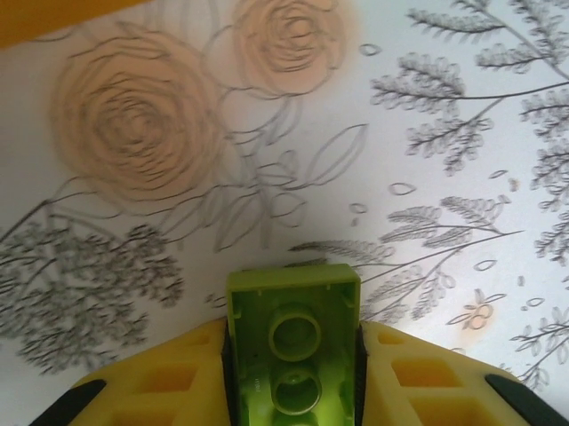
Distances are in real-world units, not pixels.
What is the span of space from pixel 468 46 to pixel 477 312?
7.7 cm

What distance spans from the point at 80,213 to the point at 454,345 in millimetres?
114

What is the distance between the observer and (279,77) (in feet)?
0.277

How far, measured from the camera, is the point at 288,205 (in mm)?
91

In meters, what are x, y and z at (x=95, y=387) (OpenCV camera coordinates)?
(-0.034, 0.031, 0.061)

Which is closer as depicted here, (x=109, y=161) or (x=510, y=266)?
(x=109, y=161)

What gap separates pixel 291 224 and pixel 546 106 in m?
0.079

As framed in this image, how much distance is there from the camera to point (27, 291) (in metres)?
0.086

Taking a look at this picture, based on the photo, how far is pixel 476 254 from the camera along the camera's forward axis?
10.2cm

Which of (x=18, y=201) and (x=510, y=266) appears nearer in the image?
(x=18, y=201)

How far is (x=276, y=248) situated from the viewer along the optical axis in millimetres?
93

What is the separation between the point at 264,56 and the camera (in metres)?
0.083

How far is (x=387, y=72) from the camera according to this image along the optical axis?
88 mm

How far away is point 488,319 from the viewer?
4.23 inches

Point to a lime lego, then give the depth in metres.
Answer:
(293, 302), 0.088 metres

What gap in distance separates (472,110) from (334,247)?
5.3cm

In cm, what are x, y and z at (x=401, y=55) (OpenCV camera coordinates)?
(2.9, -4.0, 8.8)
